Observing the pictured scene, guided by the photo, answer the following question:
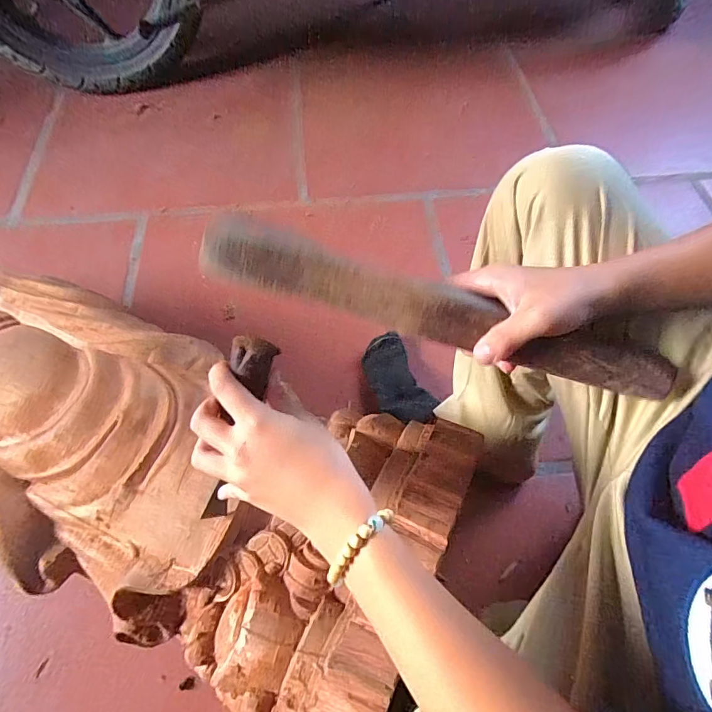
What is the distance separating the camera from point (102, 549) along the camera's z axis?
1.190 feet

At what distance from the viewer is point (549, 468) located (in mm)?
561

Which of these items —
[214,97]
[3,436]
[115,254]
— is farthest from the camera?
[214,97]

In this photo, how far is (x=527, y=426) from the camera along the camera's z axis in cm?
45.6

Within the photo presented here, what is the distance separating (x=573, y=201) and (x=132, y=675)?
0.608m

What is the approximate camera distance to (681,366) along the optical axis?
12.84 inches

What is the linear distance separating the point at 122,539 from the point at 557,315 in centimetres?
37.5

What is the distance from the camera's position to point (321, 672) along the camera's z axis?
0.906 ft

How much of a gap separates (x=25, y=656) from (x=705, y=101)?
72.90 inches

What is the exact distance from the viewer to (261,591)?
31.0 cm

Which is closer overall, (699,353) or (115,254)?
(699,353)

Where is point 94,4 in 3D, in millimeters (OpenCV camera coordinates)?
(-534, -718, 882)

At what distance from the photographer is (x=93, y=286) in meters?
0.731

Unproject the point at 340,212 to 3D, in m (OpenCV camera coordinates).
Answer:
(-0.028, -0.258, 0.778)

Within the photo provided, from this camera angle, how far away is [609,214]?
0.316 meters

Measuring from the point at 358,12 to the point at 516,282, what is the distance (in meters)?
1.062

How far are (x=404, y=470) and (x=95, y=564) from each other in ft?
0.878

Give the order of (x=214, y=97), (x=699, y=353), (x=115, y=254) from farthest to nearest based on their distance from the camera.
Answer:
(x=214, y=97) > (x=115, y=254) > (x=699, y=353)

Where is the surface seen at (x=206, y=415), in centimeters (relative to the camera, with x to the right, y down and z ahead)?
(-9.5, 3.8, 27.5)

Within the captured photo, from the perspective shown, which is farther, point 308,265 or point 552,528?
point 552,528

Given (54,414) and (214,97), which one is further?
(214,97)

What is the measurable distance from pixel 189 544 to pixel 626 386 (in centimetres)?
34.3

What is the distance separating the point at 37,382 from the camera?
416mm
